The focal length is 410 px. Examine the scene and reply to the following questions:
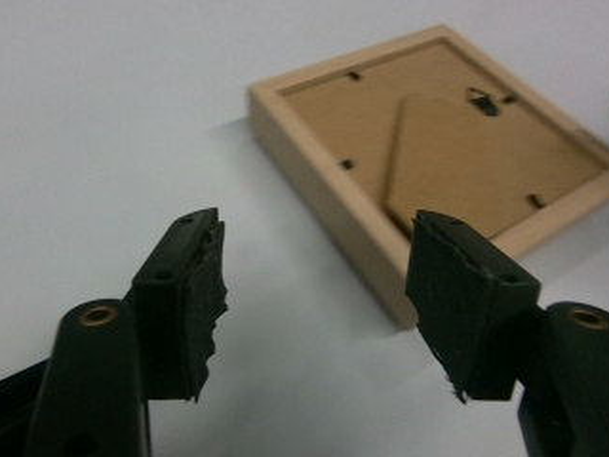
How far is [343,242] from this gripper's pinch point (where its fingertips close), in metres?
0.053

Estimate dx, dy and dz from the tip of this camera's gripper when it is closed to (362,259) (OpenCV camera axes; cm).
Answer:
(1.9, 0.4, 4.4)

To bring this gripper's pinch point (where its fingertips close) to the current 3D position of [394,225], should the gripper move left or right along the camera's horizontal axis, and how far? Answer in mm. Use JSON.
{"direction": "right", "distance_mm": 30}

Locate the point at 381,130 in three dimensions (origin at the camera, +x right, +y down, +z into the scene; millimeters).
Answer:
(33, -42, 179)

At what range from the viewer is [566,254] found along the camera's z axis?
0.188 meters

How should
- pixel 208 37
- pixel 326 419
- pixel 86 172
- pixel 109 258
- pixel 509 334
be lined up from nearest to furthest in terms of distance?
pixel 509 334
pixel 326 419
pixel 109 258
pixel 86 172
pixel 208 37

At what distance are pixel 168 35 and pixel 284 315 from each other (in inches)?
7.49

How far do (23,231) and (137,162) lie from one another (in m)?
0.056

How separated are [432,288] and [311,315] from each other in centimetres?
7.3

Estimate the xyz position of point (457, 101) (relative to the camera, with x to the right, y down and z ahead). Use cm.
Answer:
(7.1, -5.9, 19.6)

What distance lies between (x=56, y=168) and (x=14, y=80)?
0.072 meters

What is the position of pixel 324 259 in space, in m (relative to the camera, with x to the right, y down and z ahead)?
(0.008, 0.013, 0.172)

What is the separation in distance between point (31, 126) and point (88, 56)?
60mm

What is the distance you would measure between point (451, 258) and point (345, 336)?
0.079 m

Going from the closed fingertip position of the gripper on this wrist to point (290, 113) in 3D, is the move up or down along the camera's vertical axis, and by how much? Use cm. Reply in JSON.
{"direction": "up", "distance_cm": 5.6}

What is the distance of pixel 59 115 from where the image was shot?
0.201 meters

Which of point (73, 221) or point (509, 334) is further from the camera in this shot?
point (73, 221)

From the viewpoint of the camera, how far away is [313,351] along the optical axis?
5.92 inches

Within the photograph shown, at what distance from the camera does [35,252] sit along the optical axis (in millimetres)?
158

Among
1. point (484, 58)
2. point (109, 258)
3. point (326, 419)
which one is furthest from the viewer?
point (484, 58)

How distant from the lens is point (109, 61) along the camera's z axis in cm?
22.7

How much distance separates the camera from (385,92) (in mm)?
194

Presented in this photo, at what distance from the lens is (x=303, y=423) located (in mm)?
137

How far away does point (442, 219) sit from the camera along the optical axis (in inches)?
3.83

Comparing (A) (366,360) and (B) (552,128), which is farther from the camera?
(B) (552,128)

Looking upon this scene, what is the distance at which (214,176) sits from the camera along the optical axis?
7.48 inches

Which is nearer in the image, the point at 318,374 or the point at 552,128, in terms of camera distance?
the point at 318,374
